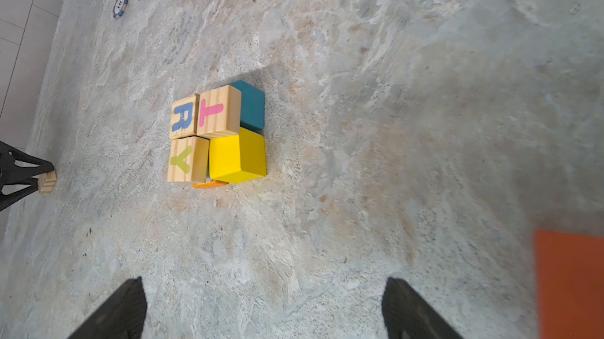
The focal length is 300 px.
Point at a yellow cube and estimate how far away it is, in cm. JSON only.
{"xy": [236, 155], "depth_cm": 20.2}
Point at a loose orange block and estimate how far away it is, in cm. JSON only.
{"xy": [598, 303], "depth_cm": 10.3}
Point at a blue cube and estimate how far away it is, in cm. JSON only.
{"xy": [251, 105], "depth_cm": 22.2}
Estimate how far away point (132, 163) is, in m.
0.34
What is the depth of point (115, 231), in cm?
33.0
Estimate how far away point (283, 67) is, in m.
0.23
